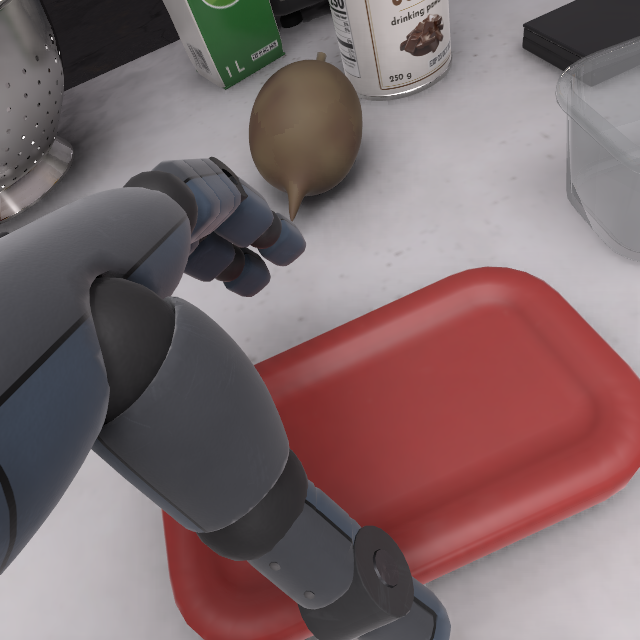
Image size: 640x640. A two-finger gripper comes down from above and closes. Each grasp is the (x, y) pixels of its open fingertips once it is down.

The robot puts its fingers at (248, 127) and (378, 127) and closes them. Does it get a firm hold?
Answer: Yes

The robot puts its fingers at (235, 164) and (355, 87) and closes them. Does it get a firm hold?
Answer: Yes

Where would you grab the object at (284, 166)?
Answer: [[257, 172], [360, 94]]

